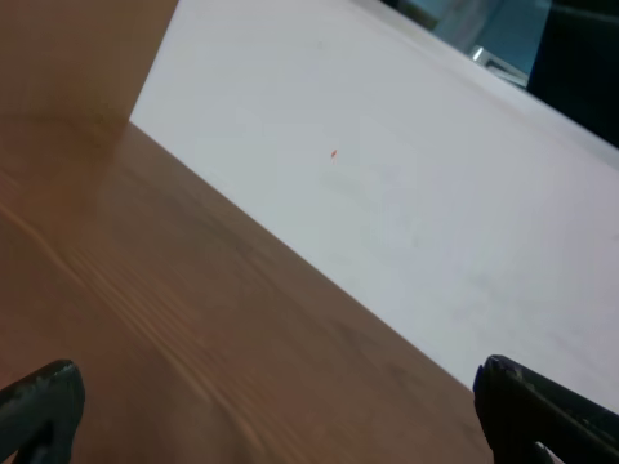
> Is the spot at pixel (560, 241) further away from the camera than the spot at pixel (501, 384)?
Yes.
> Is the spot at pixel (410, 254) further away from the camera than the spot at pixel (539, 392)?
Yes.
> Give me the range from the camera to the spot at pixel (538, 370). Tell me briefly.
Maybe 24.2 inches.
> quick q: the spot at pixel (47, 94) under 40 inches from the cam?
Yes.
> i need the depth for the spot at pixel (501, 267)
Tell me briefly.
Roughly 23.7 inches.
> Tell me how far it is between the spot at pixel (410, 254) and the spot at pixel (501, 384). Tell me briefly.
Around 22.1 inches.
